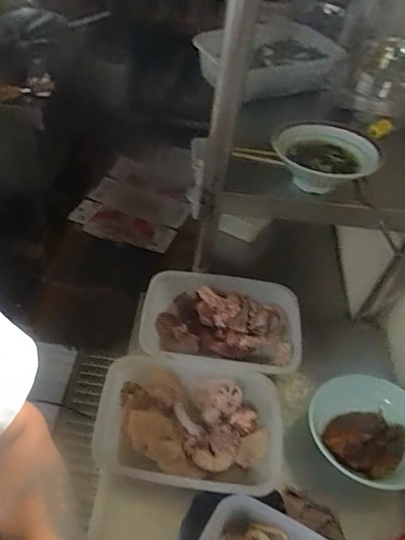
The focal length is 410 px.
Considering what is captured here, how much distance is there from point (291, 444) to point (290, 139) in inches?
24.89

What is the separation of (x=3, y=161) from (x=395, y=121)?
4.648ft

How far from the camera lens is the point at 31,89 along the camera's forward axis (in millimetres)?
1649

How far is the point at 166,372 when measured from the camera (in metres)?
0.801

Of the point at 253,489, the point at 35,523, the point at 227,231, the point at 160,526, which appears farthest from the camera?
the point at 227,231

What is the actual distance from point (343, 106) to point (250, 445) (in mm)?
875

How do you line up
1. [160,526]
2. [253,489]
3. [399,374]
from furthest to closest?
[399,374], [160,526], [253,489]

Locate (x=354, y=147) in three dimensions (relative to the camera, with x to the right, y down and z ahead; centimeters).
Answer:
(28.7, -21.7, 94.5)

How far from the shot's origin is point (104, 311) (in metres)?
1.920

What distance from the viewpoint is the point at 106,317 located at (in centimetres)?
191.4

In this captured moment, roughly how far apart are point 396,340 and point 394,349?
21mm

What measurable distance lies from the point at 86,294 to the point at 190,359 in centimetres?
132.3

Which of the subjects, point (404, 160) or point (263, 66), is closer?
point (404, 160)

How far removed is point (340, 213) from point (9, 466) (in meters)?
0.774

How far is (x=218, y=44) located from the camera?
1180mm

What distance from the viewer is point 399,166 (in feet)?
3.113

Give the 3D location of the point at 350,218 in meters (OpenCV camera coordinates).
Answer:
(0.281, -0.082, 0.911)

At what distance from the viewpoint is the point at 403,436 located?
76.5cm

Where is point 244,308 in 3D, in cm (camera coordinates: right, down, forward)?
(8.8, 9.8, 93.9)

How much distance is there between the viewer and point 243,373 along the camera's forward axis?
81.9 centimetres

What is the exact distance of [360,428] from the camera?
79.0cm

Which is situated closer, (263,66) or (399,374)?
(399,374)

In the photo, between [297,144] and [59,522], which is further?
[297,144]
